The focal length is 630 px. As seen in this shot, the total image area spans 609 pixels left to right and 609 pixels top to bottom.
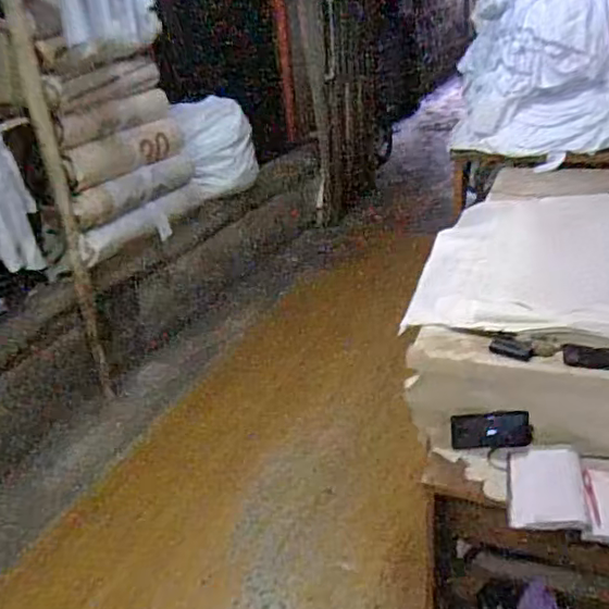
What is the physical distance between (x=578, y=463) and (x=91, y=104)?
6.311 feet

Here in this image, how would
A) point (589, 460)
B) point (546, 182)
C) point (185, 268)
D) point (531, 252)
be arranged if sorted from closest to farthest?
1. point (589, 460)
2. point (531, 252)
3. point (546, 182)
4. point (185, 268)

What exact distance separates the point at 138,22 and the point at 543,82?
58.33 inches

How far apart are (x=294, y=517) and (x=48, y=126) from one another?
58.27 inches

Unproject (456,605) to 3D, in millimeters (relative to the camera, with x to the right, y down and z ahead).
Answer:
(346, 687, 1433)

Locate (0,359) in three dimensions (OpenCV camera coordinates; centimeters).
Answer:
(-102.4, 18.5, 211.3)

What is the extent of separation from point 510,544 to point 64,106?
1873 mm

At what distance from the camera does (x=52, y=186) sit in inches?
84.52

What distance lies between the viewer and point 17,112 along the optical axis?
2010mm

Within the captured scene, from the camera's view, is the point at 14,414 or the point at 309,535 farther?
the point at 14,414

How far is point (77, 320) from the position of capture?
2357 mm

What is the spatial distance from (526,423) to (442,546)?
376 mm

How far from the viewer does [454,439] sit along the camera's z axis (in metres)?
1.371

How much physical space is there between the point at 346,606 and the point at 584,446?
0.735 meters

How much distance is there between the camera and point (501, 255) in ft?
5.486

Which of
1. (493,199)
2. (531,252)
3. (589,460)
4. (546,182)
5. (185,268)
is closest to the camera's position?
(589,460)

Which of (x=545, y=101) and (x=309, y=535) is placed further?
(x=545, y=101)

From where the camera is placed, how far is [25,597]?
5.176 ft

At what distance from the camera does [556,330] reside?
131.9cm

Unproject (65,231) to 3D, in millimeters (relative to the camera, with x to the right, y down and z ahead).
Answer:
(-840, -258, 2210)

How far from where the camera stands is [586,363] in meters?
1.282

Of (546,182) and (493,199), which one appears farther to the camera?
(546,182)

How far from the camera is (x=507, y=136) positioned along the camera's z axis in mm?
2519
